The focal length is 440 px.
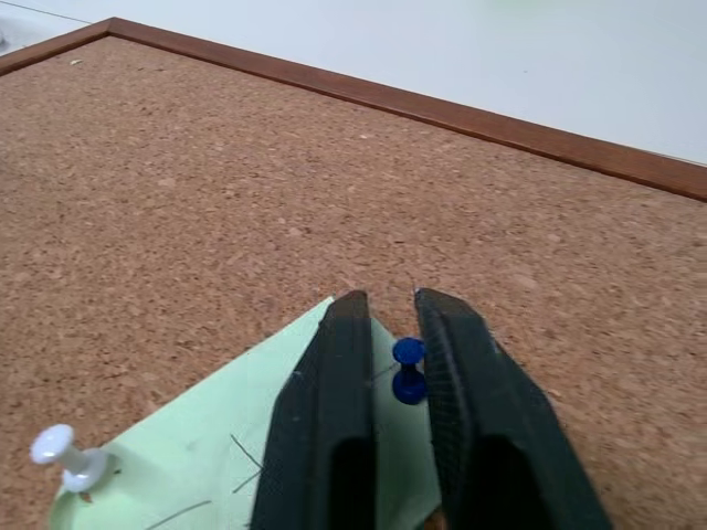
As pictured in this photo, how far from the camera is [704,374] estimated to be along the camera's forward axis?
0.317 ft

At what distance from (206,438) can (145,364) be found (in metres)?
0.025

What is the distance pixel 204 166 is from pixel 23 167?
68mm

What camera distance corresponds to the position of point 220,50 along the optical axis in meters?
0.223

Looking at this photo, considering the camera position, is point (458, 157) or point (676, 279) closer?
point (676, 279)

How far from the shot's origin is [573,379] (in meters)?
0.097

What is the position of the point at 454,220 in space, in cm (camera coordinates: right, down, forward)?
(3.3, -1.4, 13.3)

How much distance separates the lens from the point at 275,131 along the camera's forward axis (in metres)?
0.171

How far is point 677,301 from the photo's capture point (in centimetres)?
11.1

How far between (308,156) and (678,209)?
12.3 centimetres

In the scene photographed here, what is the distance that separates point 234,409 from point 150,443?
0.058 feet

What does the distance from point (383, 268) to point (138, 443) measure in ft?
0.234

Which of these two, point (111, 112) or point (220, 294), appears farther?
point (111, 112)

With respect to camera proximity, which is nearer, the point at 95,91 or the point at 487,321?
the point at 487,321

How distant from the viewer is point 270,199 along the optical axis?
142mm

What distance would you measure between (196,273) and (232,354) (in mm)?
30

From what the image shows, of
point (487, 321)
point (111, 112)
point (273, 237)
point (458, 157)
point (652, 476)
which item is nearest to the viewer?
point (652, 476)

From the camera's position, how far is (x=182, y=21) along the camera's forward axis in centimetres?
28.6

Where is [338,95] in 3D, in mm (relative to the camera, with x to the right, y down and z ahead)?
(-4, -74, 188)

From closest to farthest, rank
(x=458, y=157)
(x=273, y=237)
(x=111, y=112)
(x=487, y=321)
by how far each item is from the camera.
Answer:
(x=487, y=321), (x=273, y=237), (x=458, y=157), (x=111, y=112)

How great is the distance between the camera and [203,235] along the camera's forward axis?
131mm

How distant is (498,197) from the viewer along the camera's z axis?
0.141m

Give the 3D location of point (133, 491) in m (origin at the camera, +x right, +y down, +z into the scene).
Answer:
(-0.041, 0.043, 0.082)
